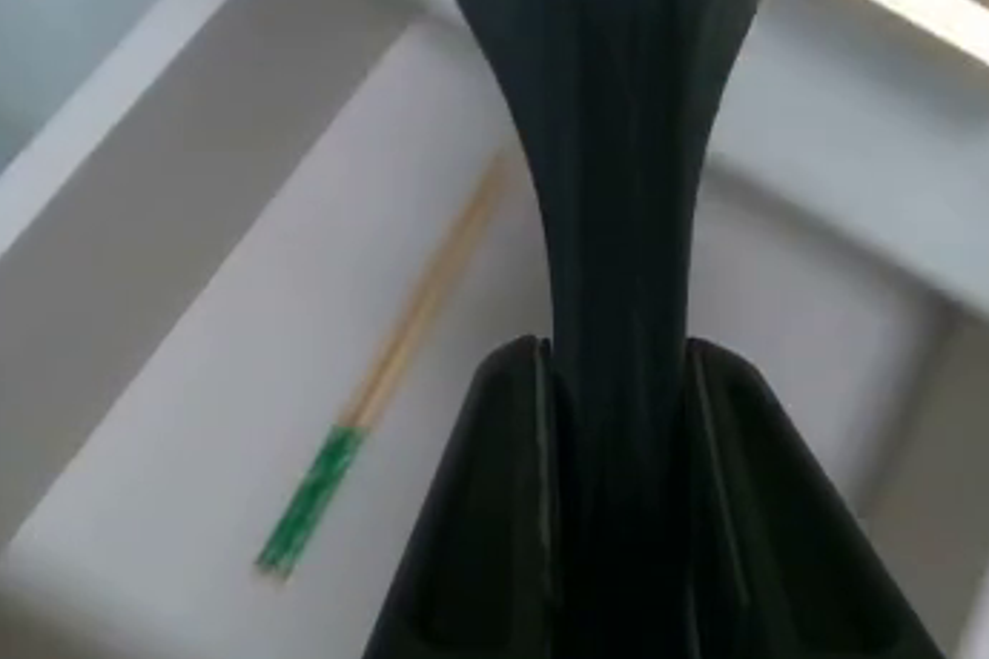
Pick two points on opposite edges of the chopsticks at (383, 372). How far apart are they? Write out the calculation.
Physical span ≈ 23.4 cm
Edge pixels: (268, 575), (506, 159)
Span in pixels = √((506 − 268)² + (575 − 159)²) = 479 px
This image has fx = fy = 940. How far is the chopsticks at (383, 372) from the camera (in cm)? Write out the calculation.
Distance = focal length × physical span ÷ span in pixels = 940 × 23.4 ÷ 479 = 45.9 cm
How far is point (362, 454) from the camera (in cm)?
43.8
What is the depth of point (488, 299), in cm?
46.5
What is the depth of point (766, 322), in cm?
49.0
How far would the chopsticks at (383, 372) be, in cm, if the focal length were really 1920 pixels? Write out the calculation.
Distance = focal length × physical span ÷ span in pixels = 1920 × 23.4 ÷ 479 = 93.8 cm
